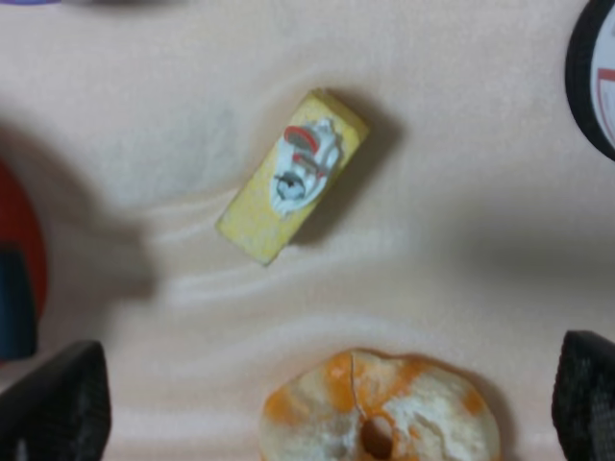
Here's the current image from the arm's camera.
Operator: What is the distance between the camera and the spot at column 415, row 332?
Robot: Roughly 25.7 centimetres.
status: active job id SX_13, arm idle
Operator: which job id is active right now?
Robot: SX_13
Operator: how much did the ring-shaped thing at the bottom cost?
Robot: can't tell from the photo
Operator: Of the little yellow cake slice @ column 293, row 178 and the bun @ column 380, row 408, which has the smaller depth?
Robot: Going with the little yellow cake slice.
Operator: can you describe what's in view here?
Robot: a small yellow block with a white, red and grey decoration sits on a pale, streaky surface, with a bready ring with orange-brown patches below it. parts of a red and dark object, something purple and a round black-rimmed item show at the edges. two dark gripper fingers poke in at the lower corners.
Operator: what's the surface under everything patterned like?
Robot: pale with wavy, wood-grain-like streaks
